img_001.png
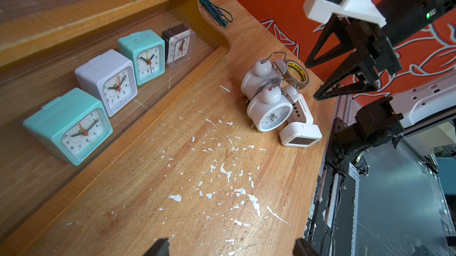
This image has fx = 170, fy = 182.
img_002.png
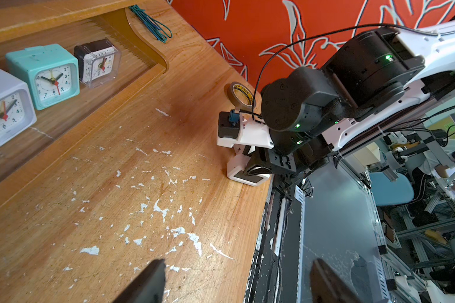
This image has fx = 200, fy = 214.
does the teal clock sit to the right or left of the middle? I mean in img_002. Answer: left
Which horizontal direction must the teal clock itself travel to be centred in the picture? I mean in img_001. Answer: right
